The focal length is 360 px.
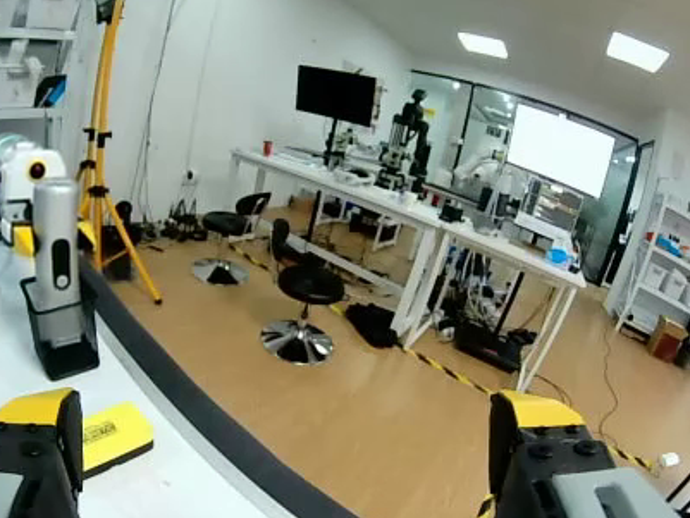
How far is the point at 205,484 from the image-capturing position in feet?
0.872

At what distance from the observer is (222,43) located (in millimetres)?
2522

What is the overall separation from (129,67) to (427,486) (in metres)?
2.959

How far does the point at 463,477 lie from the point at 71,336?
4.737 ft

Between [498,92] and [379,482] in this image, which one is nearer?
[379,482]

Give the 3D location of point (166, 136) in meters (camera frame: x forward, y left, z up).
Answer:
(2.447, 1.365, 0.950)

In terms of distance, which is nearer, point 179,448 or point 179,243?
point 179,448

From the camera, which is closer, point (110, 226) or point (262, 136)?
point (110, 226)

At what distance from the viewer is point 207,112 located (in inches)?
105.82

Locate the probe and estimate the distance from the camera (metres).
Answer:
[55, 255], 0.272 metres

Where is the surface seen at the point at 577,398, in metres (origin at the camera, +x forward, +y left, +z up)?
(1.903, -1.562, -0.911)

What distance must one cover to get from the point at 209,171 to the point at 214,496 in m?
3.048

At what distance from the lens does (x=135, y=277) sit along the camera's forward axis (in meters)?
1.918

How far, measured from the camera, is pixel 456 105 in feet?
16.965

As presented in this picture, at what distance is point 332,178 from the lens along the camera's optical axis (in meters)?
2.150

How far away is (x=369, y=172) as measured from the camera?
2156mm

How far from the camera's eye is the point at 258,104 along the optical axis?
313.1 centimetres

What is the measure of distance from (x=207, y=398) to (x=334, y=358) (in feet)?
4.790

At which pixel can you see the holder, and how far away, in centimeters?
[66,338], 30.6 centimeters
